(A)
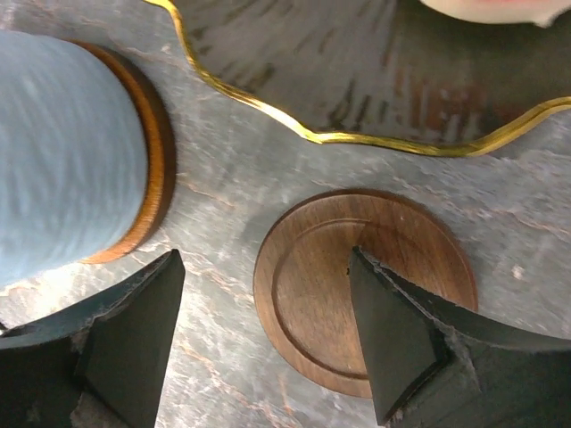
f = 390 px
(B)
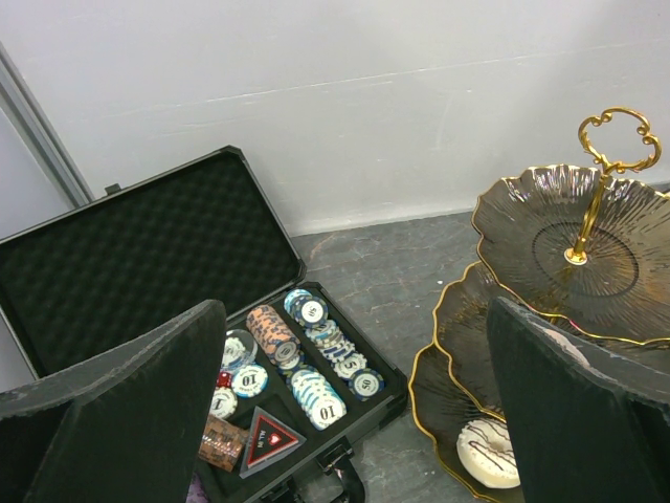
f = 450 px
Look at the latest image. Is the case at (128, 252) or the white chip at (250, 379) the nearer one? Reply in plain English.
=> It looks like the white chip is nearer.
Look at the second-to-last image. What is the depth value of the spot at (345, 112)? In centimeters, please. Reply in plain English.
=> Close to 11.8 centimetres.
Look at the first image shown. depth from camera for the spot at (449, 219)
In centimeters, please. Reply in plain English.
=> It's about 14.6 centimetres away.
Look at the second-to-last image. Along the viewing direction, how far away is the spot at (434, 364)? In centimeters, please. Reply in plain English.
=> That's 7.4 centimetres.
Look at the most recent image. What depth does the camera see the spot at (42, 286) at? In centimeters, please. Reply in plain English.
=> Roughly 54.9 centimetres from the viewpoint.
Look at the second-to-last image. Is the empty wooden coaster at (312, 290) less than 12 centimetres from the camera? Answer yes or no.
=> No
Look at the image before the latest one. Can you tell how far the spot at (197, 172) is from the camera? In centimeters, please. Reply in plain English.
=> The depth is 17.6 centimetres.
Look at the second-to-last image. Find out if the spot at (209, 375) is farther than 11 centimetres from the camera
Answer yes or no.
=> Yes
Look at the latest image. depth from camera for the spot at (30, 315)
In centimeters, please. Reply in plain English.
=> Roughly 54.0 centimetres.
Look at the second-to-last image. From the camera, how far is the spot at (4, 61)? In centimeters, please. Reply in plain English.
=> Looks like 12.1 centimetres.
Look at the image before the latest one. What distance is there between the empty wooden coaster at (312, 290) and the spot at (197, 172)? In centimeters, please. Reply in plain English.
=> 7.4 centimetres
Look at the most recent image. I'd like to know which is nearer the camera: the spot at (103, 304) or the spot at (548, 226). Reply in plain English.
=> Pretty sure it's the spot at (548, 226).
